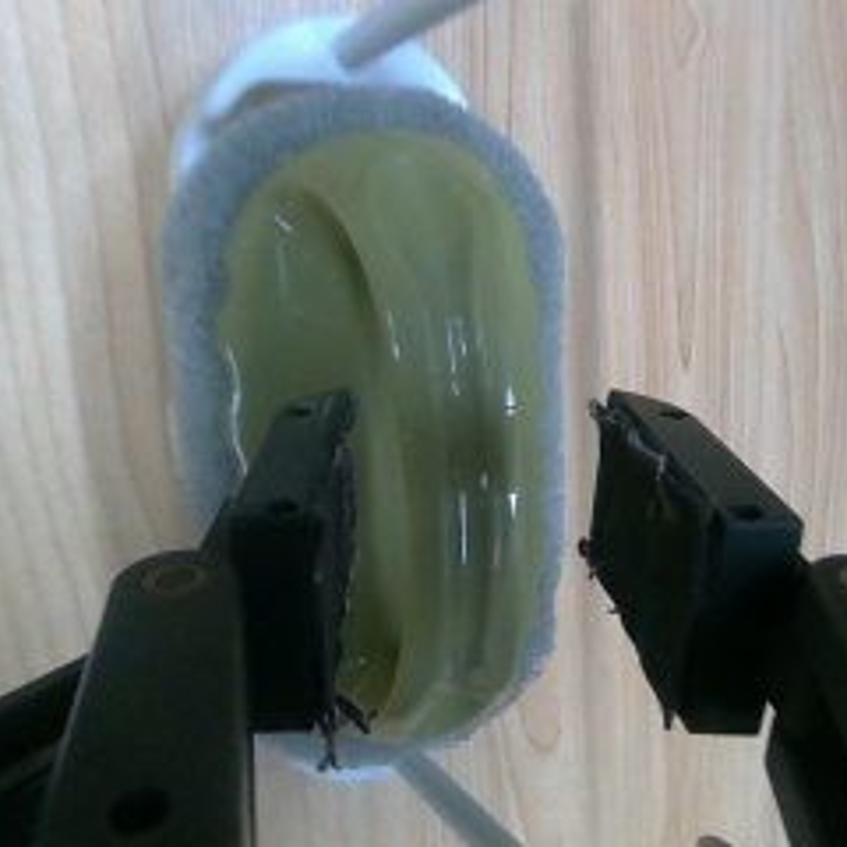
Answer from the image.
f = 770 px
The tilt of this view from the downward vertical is 32 deg.
